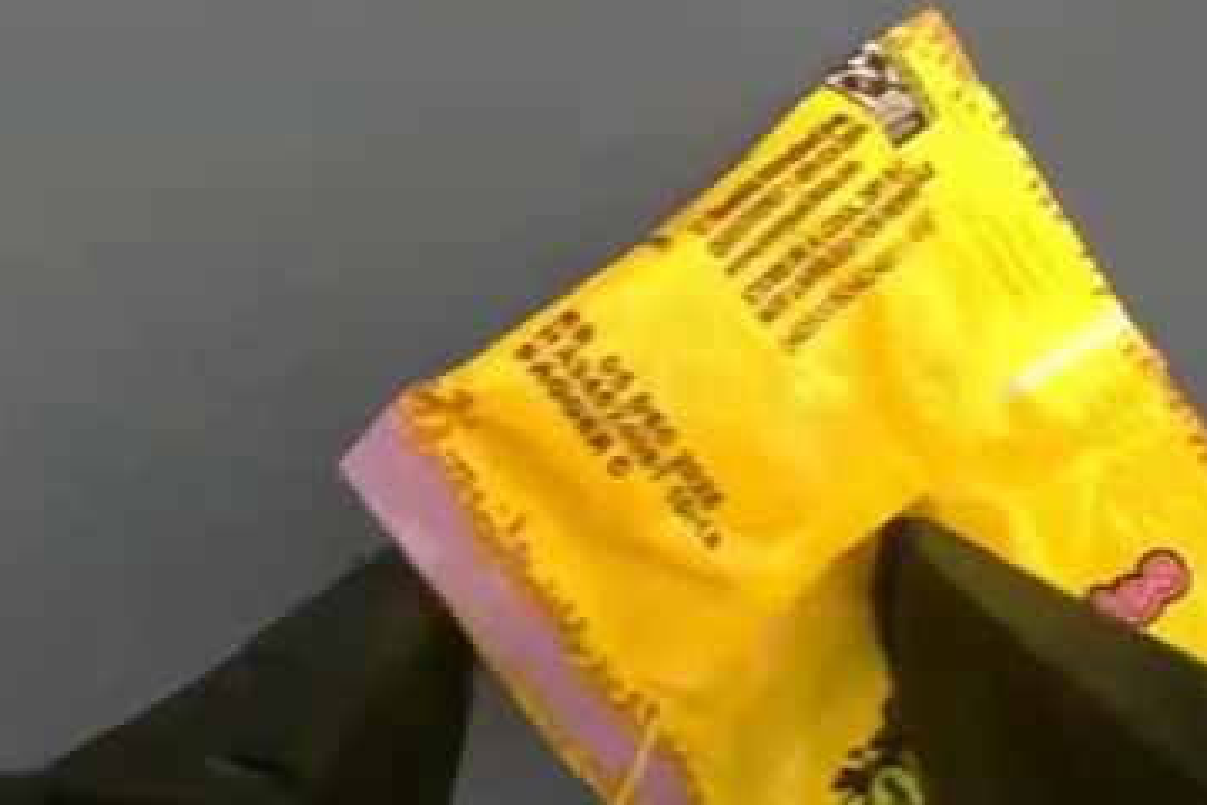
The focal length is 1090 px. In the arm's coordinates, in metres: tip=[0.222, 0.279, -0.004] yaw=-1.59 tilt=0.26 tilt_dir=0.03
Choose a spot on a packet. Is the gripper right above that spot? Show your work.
Packet: pixel (859, 357)
Spot straight below the gripper: (694, 552)
Offset right in the image ~ 0.015 m
Offset up in the image ~ 0.020 m
Image right, in the arm's axes = (cos(yaw), sin(yaw)) = (cos(-1.59), sin(-1.59)) = (-0.019, -1.000)
Image up, in the arm's axes = (-sin(yaw), cos(yaw)) = (1.000, -0.019)
Move = offset right * image right + offset up * image up = 0.015 * (-0.019, -1.000) + 0.020 * (1.000, -0.019) = (0.020, -0.015) m
New position = tip + move = (0.222, 0.279) + (0.020, -0.015) = (0.242, 0.264) m
Length of the move = sqrt(0.020**2 + (-0.015)**2) = 0.025 m
Lined up (within 0.02 m)? 0.025 >= 0.02, so no
